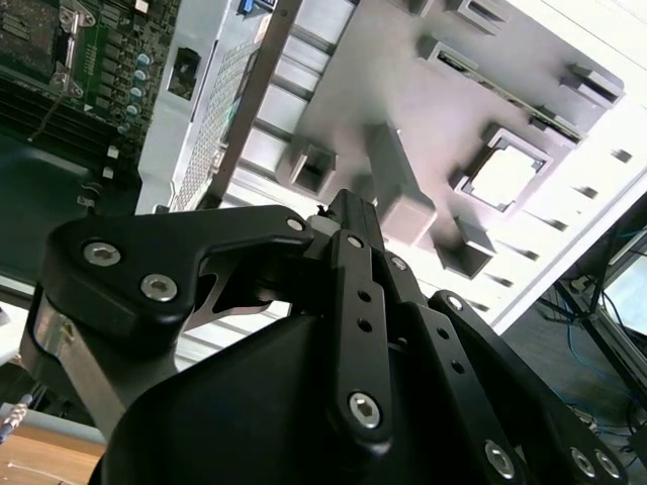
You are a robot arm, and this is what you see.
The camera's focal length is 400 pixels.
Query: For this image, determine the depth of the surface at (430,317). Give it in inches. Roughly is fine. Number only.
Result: 4
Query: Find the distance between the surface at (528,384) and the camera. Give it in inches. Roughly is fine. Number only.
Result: 4
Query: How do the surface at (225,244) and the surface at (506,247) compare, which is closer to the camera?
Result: surface at (225,244)
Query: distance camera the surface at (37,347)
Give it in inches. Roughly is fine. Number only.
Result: 3
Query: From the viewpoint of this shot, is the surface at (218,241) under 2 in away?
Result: no
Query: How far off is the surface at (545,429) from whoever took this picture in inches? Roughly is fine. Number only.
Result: 3
